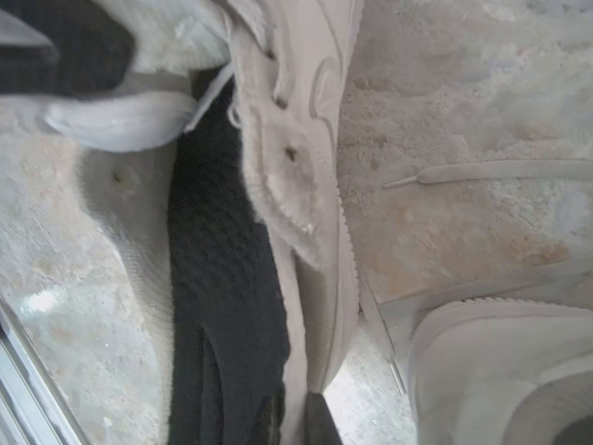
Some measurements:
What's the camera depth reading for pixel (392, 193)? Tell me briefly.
About 20.2 cm from the camera.
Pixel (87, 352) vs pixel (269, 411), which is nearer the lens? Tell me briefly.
Pixel (269, 411).
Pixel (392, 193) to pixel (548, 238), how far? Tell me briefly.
Just about 8.1 cm.
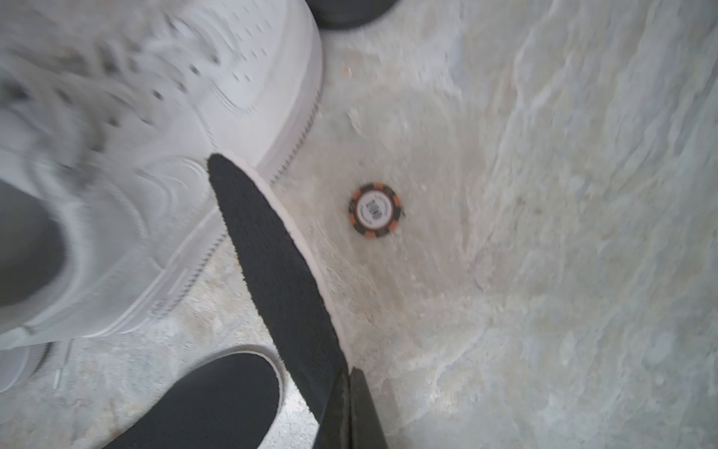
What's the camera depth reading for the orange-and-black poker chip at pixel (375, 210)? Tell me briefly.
About 19.4 cm from the camera.
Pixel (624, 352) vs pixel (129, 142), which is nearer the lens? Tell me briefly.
Pixel (129, 142).
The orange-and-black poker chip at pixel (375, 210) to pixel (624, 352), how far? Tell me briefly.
Just about 18.8 cm.
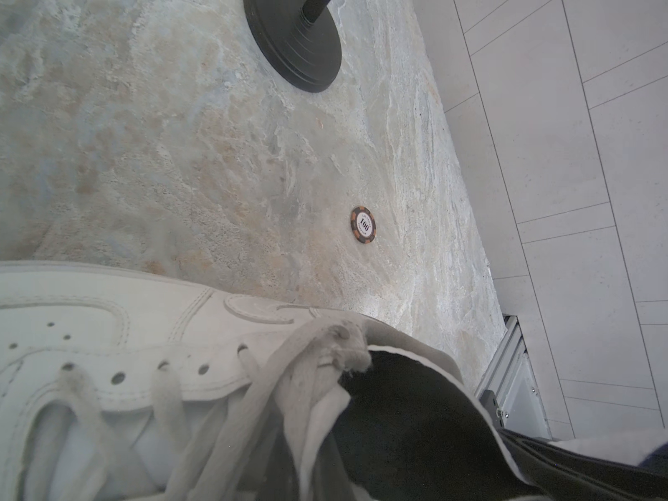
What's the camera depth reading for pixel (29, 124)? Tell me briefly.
About 13.3 cm from the camera.
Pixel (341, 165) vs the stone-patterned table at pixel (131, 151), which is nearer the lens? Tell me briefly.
The stone-patterned table at pixel (131, 151).
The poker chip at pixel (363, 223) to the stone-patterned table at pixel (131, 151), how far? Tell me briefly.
Just about 22.1 cm.
